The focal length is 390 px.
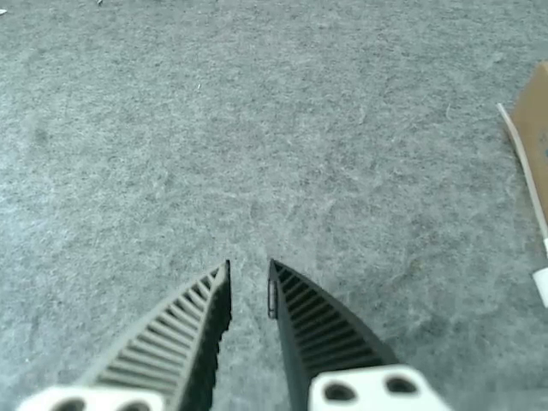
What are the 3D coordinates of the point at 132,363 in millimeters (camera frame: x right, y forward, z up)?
(-28, 82, -34)

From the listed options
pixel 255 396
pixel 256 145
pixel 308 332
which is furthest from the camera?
pixel 256 145

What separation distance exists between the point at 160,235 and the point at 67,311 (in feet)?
0.170

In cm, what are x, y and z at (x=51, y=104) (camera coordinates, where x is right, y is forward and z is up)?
(-12.6, 23.0, 5.7)

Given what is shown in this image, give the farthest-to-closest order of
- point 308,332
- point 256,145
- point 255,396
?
point 256,145 > point 255,396 > point 308,332

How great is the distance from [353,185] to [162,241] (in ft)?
0.335

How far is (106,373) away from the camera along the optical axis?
0.079m

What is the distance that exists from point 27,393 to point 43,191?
94 millimetres

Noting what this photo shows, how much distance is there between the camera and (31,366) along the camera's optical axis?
6.54 inches

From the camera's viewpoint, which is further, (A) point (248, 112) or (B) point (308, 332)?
(A) point (248, 112)

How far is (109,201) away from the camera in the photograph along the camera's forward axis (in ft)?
0.632

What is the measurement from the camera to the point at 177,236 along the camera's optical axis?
184 mm

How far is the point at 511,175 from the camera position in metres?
0.215

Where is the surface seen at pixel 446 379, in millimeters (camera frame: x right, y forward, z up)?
(77, 167, -76)

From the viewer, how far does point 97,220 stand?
0.618ft

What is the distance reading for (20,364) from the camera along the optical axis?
0.547 feet

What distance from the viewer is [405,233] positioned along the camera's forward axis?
196mm

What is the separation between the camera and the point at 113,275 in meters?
0.178

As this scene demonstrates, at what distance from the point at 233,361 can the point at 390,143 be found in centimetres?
14.4

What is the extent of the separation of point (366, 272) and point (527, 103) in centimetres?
13.2

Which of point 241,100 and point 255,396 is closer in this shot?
point 255,396

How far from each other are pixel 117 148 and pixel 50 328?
0.307 ft

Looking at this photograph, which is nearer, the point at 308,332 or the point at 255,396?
the point at 308,332
